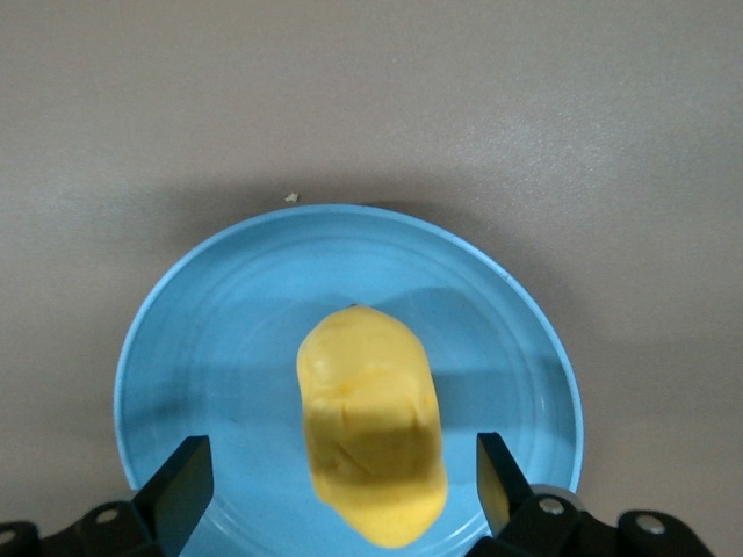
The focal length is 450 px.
- I need to point straight at the plate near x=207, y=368. How much left/right, how much up/down?
- 6.5 centimeters to the left; 1.4 centimeters up
- How much approach distance remains between the fingertips and the plate?
- 4.4 centimeters
